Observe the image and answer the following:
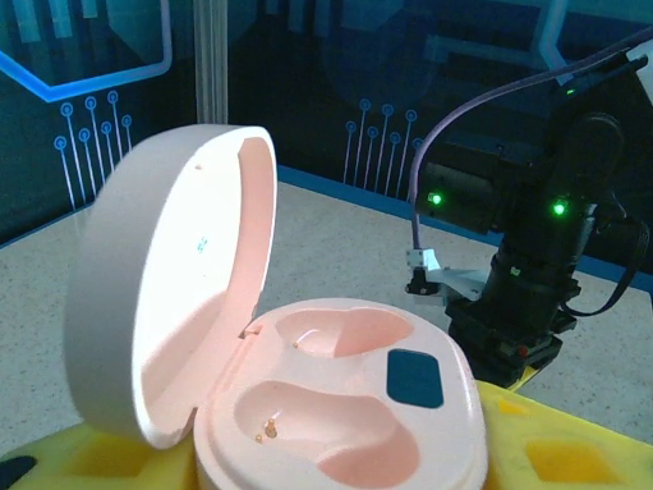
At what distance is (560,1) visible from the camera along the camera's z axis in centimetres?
56.8

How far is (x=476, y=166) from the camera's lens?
1.145ft

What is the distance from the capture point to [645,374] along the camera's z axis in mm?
486

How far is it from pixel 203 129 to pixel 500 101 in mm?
658

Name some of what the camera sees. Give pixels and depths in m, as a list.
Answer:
- charging case (349, 413): 0.069 m

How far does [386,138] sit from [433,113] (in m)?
0.083

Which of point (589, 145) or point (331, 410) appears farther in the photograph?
point (589, 145)

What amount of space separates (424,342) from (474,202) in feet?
0.934

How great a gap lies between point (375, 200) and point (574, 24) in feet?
1.176

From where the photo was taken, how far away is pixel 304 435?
0.224 feet

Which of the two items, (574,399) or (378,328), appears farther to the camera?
(574,399)

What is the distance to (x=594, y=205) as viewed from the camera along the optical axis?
1.050 ft

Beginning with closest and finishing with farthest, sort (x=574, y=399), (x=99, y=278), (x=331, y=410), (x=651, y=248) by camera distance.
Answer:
(x=99, y=278) → (x=331, y=410) → (x=574, y=399) → (x=651, y=248)

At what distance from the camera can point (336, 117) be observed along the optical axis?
76.8 cm

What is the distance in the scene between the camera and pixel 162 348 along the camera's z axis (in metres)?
0.070

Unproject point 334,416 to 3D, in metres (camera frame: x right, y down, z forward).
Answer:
(0.001, 0.023, 0.069)

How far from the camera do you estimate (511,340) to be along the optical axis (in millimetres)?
351

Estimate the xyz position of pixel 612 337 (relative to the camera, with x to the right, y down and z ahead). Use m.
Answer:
(0.308, 0.099, 0.528)
